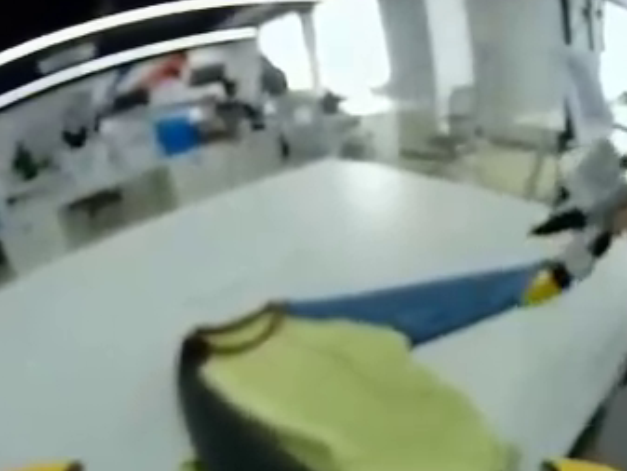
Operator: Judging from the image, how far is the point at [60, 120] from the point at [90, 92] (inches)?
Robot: 23.6 in
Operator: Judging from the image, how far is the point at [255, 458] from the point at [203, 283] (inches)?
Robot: 17.1 in
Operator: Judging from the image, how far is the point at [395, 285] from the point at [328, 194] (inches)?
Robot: 20.5 in
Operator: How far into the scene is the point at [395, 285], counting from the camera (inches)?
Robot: 23.7 in
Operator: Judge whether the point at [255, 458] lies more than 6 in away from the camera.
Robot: yes
